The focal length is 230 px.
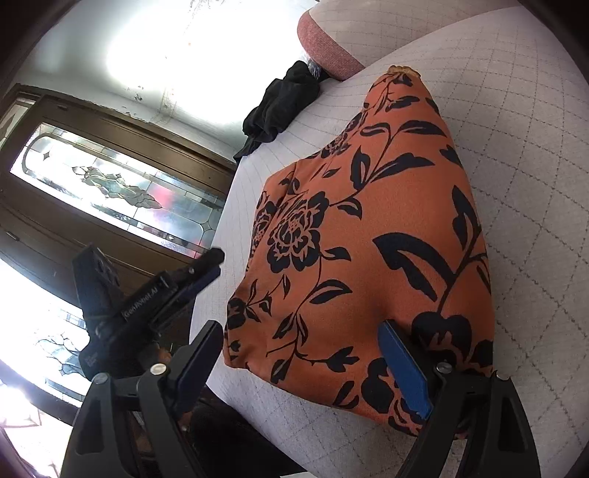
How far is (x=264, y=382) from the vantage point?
0.778 feet

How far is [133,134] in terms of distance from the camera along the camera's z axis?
0.853m

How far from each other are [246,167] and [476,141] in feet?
2.265

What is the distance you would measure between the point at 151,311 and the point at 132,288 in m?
0.939

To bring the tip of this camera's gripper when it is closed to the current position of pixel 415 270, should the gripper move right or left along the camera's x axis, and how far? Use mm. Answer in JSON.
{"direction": "right", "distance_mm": 54}

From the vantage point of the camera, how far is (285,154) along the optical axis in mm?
478

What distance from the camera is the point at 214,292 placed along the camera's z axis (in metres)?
0.499

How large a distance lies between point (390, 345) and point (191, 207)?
1.167 metres

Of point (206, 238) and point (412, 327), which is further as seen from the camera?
point (206, 238)

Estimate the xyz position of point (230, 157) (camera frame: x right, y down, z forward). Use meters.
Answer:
(-0.388, -0.584, 1.192)

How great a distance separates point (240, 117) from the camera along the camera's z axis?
0.964 metres

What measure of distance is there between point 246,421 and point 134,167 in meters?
1.205

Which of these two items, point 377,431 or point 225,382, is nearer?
point 377,431

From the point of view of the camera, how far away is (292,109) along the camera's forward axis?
1.594 feet

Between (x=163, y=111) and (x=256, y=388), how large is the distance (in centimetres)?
139.9

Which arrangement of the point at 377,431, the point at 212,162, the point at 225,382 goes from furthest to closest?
the point at 212,162, the point at 225,382, the point at 377,431

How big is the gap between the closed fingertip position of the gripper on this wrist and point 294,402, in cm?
12.1

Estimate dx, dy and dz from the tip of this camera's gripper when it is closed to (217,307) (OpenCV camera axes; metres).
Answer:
(-0.169, 0.067, 0.318)

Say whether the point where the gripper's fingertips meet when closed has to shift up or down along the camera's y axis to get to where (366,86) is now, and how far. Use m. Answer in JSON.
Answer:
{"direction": "up", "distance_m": 0.360}

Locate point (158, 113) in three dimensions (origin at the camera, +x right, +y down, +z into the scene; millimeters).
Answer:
(-797, -830, 915)

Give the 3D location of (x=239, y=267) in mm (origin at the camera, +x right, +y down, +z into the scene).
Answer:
(-110, 17, 423)

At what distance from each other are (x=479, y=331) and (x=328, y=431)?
145 millimetres

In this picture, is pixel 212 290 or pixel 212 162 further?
pixel 212 162

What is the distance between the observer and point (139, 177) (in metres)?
0.892

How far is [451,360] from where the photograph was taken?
3.08 inches

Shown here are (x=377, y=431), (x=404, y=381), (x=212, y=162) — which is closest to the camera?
(x=404, y=381)

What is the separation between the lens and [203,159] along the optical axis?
1103mm
